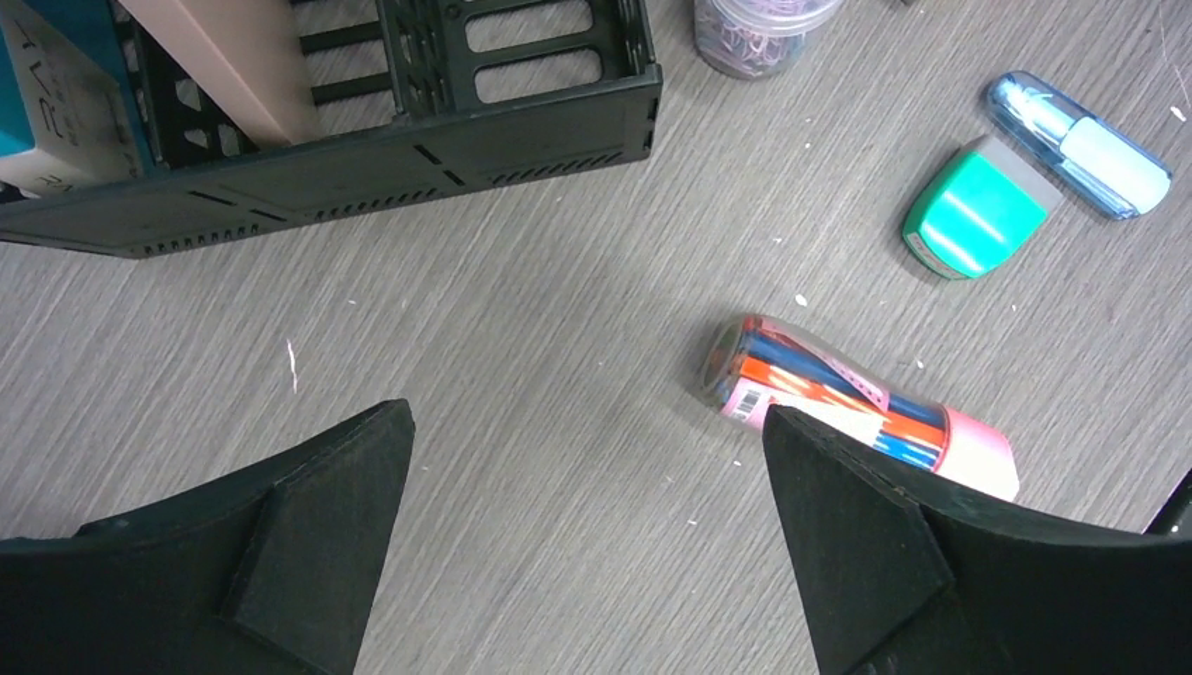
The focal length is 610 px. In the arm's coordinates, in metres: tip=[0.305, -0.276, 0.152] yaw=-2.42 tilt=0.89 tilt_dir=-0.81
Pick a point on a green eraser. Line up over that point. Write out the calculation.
Green eraser: pixel (983, 207)
Spot straight below the gripper: (603, 384)
Error right in the picture ≈ 0.160 m
Error up in the picture ≈ 0.076 m
Picture right, in the arm's axes = (cos(yaw), sin(yaw)) = (cos(-2.42), sin(-2.42)) = (-0.751, -0.661)
Picture up, in the arm's axes = (-sin(yaw), cos(yaw)) = (0.661, -0.751)
Move = error right · picture right + error up · picture up = 0.160 · (-0.751, -0.661) + 0.076 · (0.661, -0.751) = (-0.070, -0.163) m
New position = tip + move = (0.305, -0.276) + (-0.070, -0.163) = (0.235, -0.439) m
Distance to move = √((-0.070)² + (-0.163)²) = 0.177 m
Lined up to begin with (within 0.02 m)? 0.177 ≥ 0.02, so no
